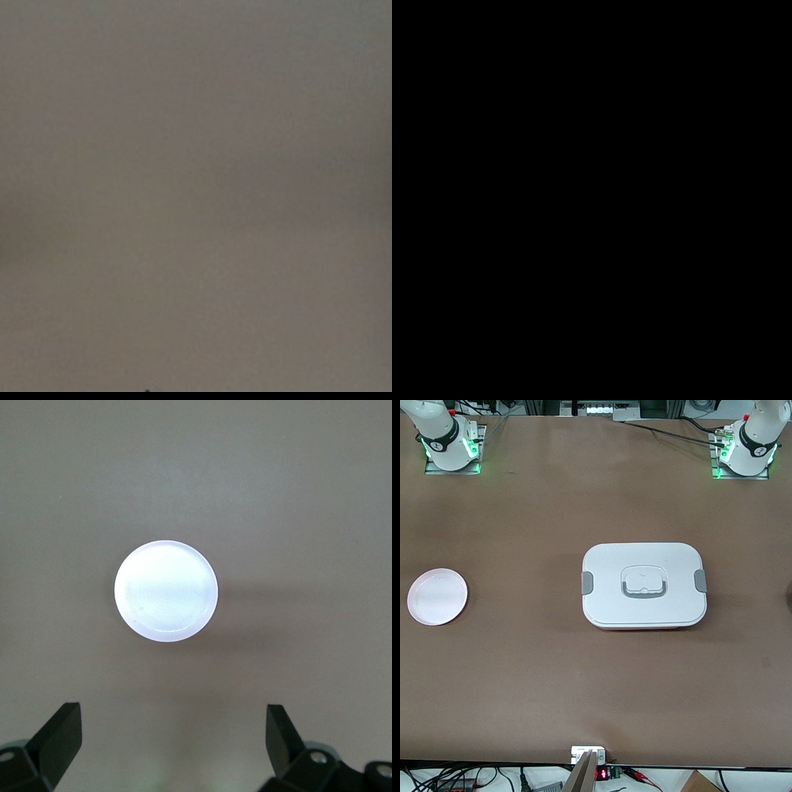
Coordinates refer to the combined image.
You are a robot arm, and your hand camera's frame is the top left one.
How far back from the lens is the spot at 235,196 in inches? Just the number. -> 14.7
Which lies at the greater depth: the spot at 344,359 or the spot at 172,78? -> spot at 344,359
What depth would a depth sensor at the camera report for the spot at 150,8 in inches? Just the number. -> 12.9
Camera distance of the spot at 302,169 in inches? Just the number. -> 14.7
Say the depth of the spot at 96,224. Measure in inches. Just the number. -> 14.4
